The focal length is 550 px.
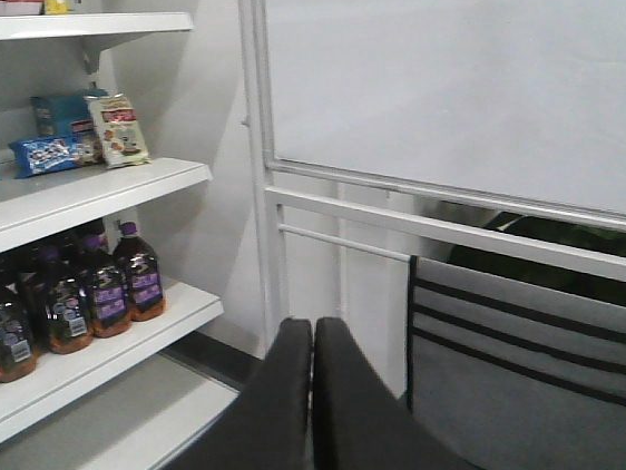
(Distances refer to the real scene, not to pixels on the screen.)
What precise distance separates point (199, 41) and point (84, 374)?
2.553ft

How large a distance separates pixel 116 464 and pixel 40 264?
0.419 m

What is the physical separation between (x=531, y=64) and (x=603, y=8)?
79mm

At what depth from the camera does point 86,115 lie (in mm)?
1190

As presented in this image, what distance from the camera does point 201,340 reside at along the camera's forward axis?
163.4 centimetres

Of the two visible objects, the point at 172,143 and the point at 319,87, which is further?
the point at 172,143

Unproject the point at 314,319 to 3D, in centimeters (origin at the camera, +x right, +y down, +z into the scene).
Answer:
(0.5, 20.3, 133.1)

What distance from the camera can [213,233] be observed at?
149.5 centimetres

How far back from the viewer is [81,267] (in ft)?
3.456

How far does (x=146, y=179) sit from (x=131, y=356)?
339 millimetres

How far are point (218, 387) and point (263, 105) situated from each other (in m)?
0.774

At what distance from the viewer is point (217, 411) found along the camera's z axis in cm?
123.6

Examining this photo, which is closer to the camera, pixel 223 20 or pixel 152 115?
pixel 223 20

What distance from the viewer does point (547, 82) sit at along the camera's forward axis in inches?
21.91

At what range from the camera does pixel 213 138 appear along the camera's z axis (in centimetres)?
137.4

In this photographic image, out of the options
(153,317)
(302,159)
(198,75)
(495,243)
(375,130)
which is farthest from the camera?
(198,75)

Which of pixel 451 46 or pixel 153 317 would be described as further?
pixel 153 317

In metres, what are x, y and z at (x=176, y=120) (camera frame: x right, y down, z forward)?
(-0.354, -0.297, 1.426)

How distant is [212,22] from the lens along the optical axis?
1.250m

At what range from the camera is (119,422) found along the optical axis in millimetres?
1207

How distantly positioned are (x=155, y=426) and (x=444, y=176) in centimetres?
87.7

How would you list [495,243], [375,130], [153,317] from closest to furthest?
[495,243]
[375,130]
[153,317]

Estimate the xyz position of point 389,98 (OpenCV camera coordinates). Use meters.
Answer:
(0.094, -0.168, 0.672)
